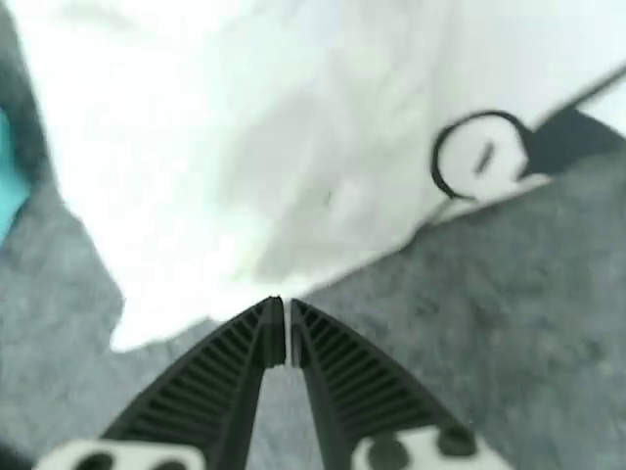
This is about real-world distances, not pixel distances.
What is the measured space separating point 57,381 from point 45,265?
49mm

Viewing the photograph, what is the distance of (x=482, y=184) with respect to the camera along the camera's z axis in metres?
0.17

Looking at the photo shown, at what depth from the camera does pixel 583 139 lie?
0.528ft

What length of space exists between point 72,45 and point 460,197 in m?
0.15

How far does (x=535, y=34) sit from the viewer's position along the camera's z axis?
155mm

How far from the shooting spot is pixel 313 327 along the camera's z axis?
11.9 cm

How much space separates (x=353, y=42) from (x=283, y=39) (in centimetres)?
2.5

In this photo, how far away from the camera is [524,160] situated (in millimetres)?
163

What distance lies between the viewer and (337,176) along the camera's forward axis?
16.6 cm

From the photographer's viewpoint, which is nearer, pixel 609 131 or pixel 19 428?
pixel 609 131

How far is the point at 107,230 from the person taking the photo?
0.17m

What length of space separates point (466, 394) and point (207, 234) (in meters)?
0.12

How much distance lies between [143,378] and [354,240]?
0.342 feet

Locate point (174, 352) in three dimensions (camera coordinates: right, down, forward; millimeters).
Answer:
(-56, 47, 181)

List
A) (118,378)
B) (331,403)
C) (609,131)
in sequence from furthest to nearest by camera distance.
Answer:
(118,378) → (609,131) → (331,403)

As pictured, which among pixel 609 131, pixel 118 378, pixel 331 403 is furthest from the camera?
pixel 118 378

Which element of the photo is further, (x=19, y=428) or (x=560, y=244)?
(x=19, y=428)

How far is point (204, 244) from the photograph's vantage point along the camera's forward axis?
0.563ft

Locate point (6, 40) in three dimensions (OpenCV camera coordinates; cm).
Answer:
(-11.1, -7.1, 15.9)

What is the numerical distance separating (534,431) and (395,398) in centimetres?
13.1

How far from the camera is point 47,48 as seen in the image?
159 mm

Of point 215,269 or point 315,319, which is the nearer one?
point 315,319

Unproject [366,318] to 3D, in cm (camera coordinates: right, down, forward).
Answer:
(2.1, 3.3, 17.6)
